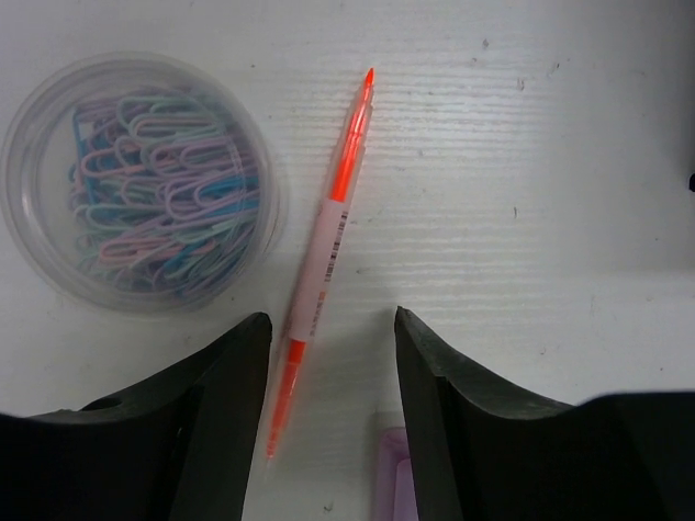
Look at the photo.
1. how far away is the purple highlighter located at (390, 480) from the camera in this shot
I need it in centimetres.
15.7 cm.
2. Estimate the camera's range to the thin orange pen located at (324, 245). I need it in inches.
Its depth is about 5.9 in.
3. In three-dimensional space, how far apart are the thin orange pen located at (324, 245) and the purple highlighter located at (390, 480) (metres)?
About 0.089 m apart.
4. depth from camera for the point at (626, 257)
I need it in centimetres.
Estimated at 16.1 cm.
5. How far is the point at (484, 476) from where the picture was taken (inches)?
About 2.2 in from the camera.
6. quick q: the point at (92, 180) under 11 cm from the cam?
No
